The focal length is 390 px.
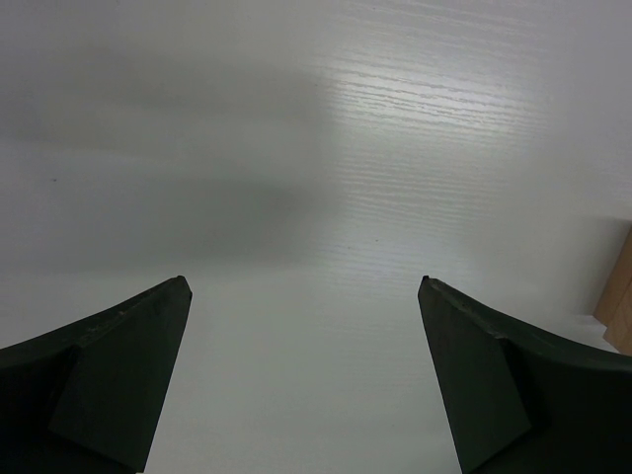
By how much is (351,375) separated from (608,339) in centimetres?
18.0

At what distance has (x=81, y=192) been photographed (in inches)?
7.65

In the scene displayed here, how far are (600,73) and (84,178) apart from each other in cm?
27.1

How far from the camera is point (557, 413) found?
0.064 m

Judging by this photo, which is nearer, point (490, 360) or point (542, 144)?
point (490, 360)

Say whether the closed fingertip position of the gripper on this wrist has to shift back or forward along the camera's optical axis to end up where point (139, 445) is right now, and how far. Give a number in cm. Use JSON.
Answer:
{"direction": "back", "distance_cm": 4.1}

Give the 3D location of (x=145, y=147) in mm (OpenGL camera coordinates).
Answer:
(-85, 44, -189)

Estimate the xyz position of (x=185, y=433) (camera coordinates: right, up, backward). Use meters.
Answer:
(-0.097, -0.141, -0.277)

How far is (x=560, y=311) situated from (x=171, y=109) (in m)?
0.281

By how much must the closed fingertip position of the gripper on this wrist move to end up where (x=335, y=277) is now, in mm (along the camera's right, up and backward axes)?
(16, -6, -87)

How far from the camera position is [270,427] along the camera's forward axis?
0.933 feet

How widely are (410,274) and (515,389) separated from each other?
0.543 ft

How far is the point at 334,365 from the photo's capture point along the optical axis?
0.874ft

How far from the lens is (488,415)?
0.294ft

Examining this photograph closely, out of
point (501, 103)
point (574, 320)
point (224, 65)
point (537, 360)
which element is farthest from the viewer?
point (574, 320)

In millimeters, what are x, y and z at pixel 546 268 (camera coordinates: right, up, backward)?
(149, -20, -253)

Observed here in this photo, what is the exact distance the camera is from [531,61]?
0.194 meters

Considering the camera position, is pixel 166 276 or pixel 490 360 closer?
pixel 490 360

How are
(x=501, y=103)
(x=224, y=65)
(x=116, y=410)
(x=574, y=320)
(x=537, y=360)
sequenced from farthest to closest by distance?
(x=574, y=320) > (x=501, y=103) > (x=224, y=65) > (x=116, y=410) > (x=537, y=360)

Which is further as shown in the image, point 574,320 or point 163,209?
point 574,320

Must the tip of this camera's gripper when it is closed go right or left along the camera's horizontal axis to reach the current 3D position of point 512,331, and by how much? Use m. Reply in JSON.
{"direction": "right", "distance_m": 0.051}

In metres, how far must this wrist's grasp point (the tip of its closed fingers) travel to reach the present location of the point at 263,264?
0.080

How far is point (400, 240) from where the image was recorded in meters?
0.230

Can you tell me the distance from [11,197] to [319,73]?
164 mm

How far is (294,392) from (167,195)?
0.162m

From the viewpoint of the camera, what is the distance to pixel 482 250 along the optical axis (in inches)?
9.47

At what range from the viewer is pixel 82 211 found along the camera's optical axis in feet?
0.651
